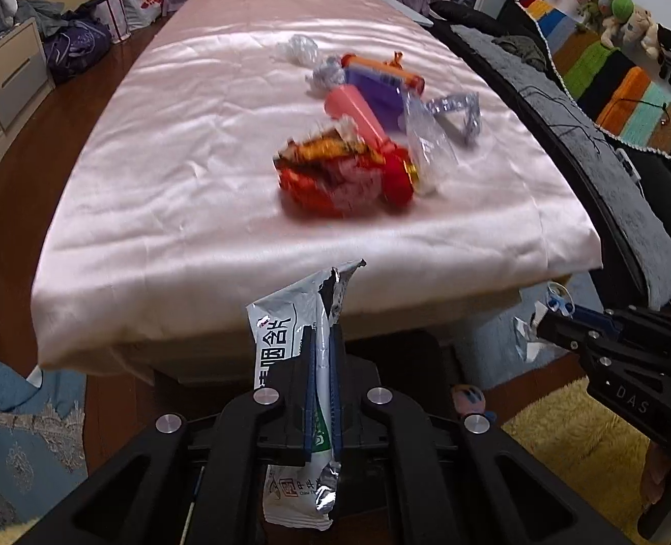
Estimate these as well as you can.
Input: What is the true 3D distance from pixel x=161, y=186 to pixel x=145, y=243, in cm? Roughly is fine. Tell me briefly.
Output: approx 5 cm
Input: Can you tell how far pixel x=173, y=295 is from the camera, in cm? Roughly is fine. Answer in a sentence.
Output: Its depth is about 17 cm.
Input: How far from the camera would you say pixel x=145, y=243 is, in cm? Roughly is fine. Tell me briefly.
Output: About 18 cm from the camera.
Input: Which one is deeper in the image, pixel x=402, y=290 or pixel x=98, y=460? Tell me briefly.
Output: Probably pixel x=98, y=460.
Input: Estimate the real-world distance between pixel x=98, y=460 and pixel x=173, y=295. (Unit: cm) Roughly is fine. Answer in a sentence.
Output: I'd say 53 cm.
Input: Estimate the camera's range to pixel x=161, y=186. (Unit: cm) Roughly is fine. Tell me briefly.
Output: 20 cm, roughly.
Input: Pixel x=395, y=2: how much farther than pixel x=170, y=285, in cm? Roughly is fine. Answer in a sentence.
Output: I'd say 90 cm.
